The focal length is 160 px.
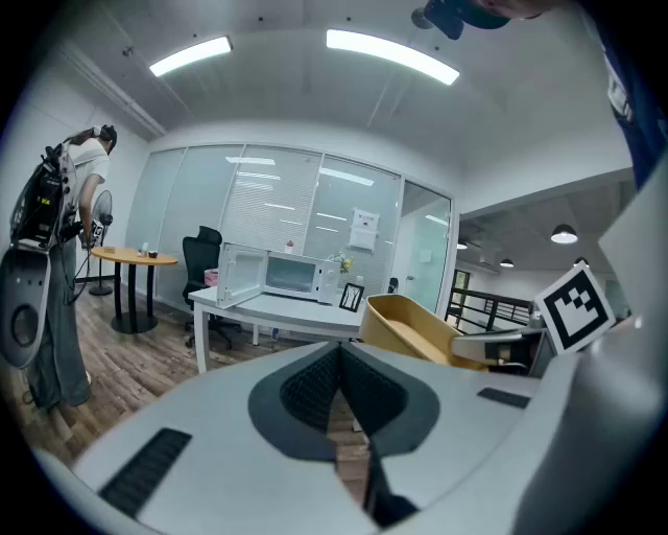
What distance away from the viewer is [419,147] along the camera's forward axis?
192.6 cm

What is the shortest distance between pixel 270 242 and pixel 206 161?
1.597m

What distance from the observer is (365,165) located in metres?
1.855

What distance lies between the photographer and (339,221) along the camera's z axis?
6.047 feet

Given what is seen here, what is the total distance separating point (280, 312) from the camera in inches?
25.13

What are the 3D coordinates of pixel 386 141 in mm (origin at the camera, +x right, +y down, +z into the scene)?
(740, -1803, 1868)

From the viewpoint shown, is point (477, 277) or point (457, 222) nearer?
point (457, 222)

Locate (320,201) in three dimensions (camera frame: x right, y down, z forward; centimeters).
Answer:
(-17.3, -78.4, 180.8)

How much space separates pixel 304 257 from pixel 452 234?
2.283 m

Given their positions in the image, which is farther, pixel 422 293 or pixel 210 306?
pixel 422 293

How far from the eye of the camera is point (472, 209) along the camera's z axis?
1861 mm

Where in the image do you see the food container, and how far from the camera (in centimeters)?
[416, 325], 23.2 centimeters

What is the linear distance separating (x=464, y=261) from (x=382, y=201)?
369.2 centimetres

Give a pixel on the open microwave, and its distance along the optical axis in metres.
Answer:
[289,276], 0.907 metres

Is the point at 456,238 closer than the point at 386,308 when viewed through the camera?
No

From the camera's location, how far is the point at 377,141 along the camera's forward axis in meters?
1.854

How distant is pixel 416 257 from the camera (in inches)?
85.18

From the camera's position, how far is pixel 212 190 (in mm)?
1629

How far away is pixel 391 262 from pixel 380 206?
737 mm
